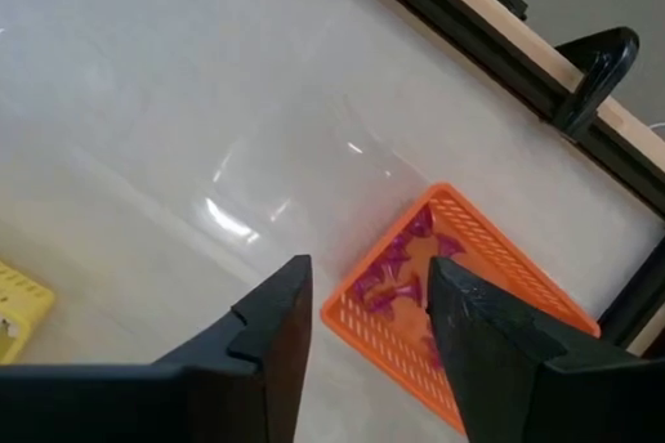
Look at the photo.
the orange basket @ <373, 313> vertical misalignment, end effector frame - Down 127 mm
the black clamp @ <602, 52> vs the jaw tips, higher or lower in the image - Higher
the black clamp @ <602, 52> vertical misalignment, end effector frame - Up 56 mm
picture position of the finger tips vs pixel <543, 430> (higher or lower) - Higher
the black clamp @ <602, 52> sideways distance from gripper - Right 168 mm
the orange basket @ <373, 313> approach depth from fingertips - 171 mm
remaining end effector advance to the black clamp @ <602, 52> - 209 mm
